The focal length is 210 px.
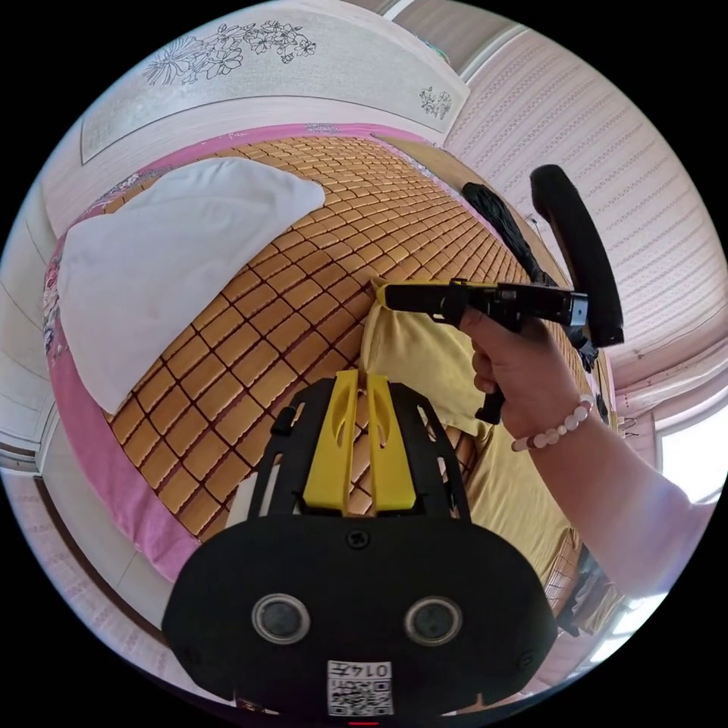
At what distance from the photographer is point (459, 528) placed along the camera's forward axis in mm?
46

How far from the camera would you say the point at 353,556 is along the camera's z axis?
0.04m

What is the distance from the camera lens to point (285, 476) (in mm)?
65

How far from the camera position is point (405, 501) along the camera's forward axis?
0.198ft

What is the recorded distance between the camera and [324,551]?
0.04 meters

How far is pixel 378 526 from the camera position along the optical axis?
4.8cm

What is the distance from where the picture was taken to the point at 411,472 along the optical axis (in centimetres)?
6.9
